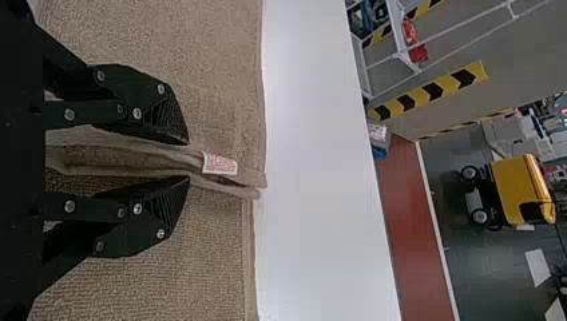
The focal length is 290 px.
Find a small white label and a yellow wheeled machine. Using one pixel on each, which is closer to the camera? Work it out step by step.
Small white label: at (219, 165), depth ≈ 22.3 cm
Yellow wheeled machine: at (508, 197), depth ≈ 316.6 cm
Compare the depths: 22.3 < 316.6
Answer: small white label
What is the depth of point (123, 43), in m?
0.21
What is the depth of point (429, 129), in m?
2.50
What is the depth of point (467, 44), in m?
1.72
